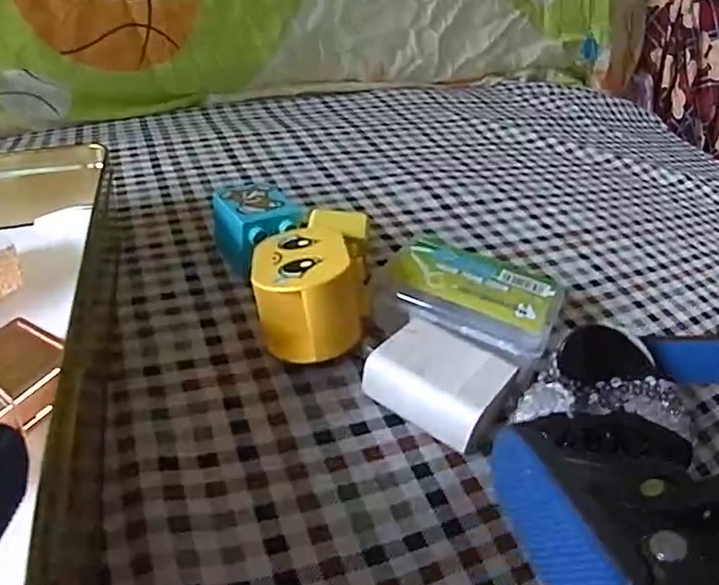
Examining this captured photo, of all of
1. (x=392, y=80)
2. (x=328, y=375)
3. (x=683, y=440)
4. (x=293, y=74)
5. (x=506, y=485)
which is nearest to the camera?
(x=506, y=485)

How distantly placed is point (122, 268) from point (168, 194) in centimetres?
8.7

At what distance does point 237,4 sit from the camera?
0.420 meters

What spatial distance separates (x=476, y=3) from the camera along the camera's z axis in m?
0.543

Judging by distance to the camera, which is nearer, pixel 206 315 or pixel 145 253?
pixel 206 315

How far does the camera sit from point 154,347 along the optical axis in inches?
8.73

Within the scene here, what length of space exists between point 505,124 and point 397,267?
0.322m

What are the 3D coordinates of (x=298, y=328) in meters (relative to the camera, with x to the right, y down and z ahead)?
(-0.022, 0.013, 0.204)

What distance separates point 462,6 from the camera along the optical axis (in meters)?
0.537

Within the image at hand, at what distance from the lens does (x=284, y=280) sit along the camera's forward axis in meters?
0.203

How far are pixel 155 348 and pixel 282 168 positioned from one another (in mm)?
199

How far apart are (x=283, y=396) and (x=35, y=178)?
0.187m

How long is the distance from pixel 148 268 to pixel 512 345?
17.7cm

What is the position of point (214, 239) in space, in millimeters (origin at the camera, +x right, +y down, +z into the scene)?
(-76, -28, 288)

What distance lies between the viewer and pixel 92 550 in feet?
0.443

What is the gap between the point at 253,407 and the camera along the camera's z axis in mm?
203

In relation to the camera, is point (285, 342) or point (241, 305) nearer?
point (285, 342)

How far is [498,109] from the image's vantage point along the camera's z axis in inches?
21.18

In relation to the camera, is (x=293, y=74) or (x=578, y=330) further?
(x=293, y=74)

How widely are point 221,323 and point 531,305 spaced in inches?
5.22

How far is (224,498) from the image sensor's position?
0.168 m

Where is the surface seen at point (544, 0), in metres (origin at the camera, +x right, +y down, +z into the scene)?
(0.235, -0.340, 0.587)

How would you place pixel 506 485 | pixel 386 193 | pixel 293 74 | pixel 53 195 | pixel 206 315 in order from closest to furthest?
pixel 506 485 < pixel 206 315 < pixel 53 195 < pixel 386 193 < pixel 293 74
